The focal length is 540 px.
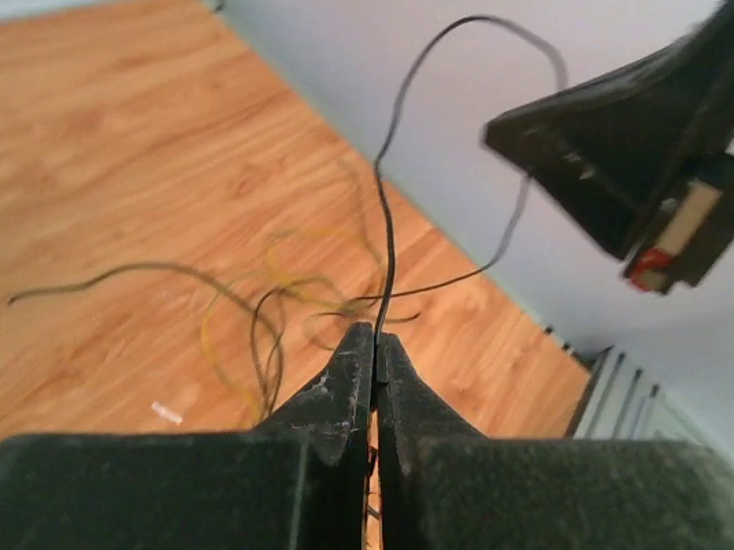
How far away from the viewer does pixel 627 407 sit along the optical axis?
64.1cm

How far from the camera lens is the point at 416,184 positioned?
2.339ft

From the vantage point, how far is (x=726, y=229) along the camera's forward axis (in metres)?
0.151

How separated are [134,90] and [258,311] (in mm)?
277

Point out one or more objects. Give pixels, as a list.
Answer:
- wires (390, 245)

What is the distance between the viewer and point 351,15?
65.6cm

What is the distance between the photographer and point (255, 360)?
46.3 centimetres

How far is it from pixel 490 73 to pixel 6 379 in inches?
21.20

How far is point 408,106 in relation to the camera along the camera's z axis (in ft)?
2.206

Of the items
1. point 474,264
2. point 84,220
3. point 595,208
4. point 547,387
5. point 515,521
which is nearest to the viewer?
point 515,521

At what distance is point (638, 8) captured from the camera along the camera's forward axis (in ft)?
1.587

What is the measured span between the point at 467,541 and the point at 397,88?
0.687 metres

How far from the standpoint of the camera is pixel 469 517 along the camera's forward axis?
1.21 inches

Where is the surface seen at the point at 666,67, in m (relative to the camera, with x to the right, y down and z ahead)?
(0.087, -0.060, 0.153)

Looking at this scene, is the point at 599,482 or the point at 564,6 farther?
the point at 564,6

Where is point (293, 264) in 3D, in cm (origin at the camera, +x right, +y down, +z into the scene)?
(-7.3, -1.0, 53.3)

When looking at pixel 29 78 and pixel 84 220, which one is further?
pixel 29 78

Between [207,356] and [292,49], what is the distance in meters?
0.473
